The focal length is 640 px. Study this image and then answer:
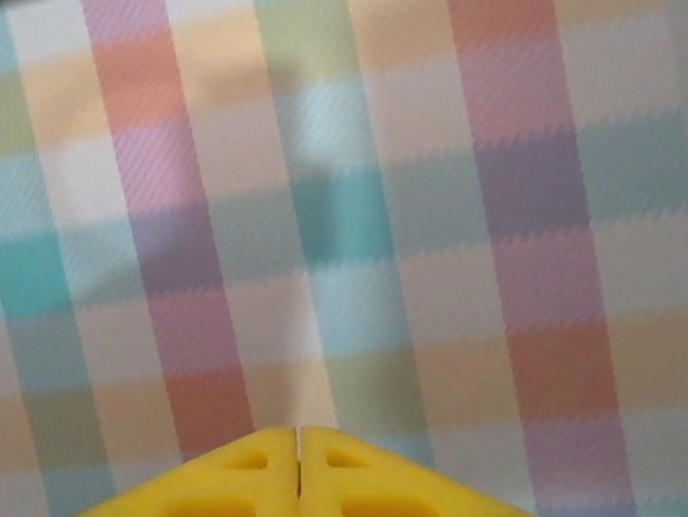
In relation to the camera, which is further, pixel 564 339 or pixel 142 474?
pixel 142 474

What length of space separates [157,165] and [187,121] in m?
0.055

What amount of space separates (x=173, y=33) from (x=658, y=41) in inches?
17.30

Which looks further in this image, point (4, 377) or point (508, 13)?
point (4, 377)

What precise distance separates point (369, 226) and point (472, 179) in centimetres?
10.4

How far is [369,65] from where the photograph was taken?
58.4 centimetres

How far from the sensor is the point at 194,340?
65.2cm

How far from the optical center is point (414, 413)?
0.636 metres

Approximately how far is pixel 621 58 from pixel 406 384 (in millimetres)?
353

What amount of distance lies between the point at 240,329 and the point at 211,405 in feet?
0.293

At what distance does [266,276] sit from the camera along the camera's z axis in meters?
0.631

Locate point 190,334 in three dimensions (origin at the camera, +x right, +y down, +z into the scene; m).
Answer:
(-0.159, 0.078, 0.651)

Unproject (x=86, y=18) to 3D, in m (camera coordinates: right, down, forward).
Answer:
(-0.260, -0.243, 0.606)

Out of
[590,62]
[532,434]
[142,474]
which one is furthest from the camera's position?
[142,474]

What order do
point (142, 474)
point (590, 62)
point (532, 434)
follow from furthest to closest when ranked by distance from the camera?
point (142, 474), point (532, 434), point (590, 62)

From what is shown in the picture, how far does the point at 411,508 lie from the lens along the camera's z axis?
0.242 feet

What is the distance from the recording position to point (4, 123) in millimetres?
637

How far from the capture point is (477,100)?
0.578 m

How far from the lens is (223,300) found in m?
0.640

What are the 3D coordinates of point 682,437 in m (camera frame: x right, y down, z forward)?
(0.305, 0.161, 0.608)

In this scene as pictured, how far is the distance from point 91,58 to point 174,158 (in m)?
0.135

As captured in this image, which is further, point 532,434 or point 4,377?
point 4,377

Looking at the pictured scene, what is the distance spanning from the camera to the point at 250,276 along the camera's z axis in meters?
0.633
